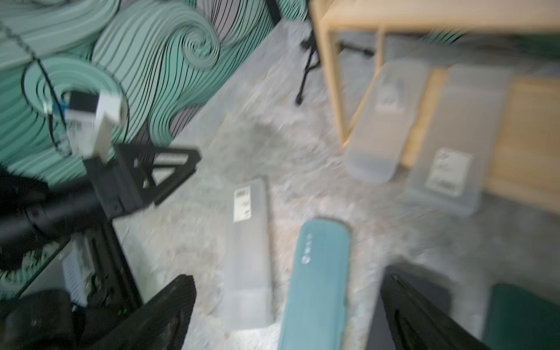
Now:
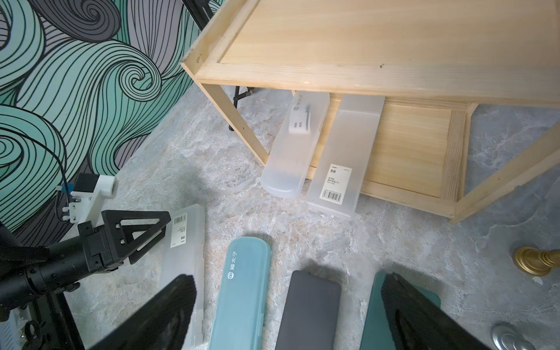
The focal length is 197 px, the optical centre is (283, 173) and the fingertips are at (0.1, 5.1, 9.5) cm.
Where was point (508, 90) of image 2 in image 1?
out of view
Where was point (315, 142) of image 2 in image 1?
[410, 123]
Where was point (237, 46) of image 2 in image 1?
out of view
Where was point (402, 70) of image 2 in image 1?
out of view
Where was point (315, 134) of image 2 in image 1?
[409, 114]
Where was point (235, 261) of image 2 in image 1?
[311, 245]
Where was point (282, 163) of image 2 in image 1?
[367, 143]
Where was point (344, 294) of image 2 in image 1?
[451, 301]
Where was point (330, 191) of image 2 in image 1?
[441, 180]
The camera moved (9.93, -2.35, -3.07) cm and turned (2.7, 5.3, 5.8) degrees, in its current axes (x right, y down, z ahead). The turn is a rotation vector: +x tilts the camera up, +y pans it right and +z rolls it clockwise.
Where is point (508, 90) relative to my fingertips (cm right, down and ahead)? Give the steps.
In image 1: out of view, so can't triangulate
Estimated depth ≈ 10.7 cm
Right of the camera ≈ 12.3 cm
Down from the camera ≈ -4.2 cm
From the fingertips = (right, down, depth) − fingertips = (12.3, -4.2, 10.7) − (0.1, 5.1, 9.5) = (12.2, -9.3, 1.2) cm
Between the fingers? no
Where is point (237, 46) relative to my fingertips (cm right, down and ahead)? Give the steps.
In image 1: out of view, so can't triangulate
Estimated depth ≈ 19.9 cm
Right of the camera ≈ -4.7 cm
Down from the camera ≈ -12.0 cm
From the fingertips = (right, down, depth) − fingertips = (-4.7, -12.0, 19.9) − (0.1, 5.1, 9.5) = (-4.8, -17.1, 10.4) cm
Between the fingers? no
